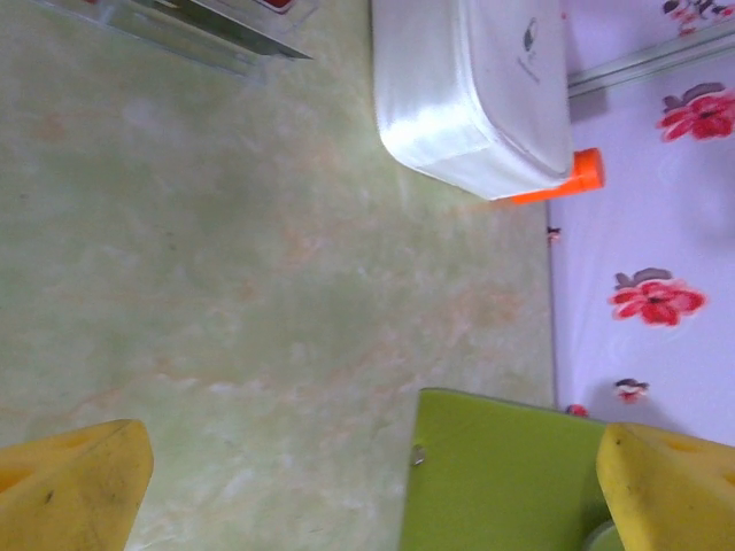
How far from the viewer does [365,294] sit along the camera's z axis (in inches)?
13.96

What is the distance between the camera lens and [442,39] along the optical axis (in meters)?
0.34

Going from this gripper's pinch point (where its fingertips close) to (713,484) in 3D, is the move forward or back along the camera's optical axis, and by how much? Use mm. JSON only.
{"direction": "back", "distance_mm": 30}

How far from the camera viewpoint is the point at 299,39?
0.32 meters

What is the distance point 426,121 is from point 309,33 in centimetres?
10.9

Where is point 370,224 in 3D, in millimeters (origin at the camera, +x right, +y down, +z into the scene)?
(2, -41, 367)

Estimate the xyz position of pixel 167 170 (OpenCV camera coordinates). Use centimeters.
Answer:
(-10.6, -5.5, 23.6)

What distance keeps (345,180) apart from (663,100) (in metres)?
0.61

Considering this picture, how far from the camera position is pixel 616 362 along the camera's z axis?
67.8cm

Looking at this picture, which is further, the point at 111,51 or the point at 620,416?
the point at 620,416

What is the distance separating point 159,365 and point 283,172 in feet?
0.47

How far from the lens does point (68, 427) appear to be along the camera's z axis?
0.631ft

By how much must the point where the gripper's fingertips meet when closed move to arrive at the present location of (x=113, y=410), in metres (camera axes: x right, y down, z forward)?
(-0.119, 0.033, 0.112)

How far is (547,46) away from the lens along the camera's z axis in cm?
46.7

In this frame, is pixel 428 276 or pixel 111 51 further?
pixel 428 276

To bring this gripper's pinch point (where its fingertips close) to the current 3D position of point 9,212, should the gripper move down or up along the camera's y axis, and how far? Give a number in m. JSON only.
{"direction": "up", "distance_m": 0.055}

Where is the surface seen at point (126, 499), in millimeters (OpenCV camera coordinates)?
(-47, 44, 87)

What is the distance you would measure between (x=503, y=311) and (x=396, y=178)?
0.816 feet

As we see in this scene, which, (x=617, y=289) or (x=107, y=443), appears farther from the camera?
(x=617, y=289)

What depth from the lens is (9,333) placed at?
179 millimetres

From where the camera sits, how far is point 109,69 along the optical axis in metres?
0.22

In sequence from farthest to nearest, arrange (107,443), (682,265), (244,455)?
(682,265), (244,455), (107,443)

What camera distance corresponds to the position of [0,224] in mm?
180

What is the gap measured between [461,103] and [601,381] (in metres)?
0.54

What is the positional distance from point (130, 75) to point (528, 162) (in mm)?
335

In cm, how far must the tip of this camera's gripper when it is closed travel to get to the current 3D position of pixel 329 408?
22.9

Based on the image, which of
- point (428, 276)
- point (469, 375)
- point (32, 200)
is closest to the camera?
point (32, 200)
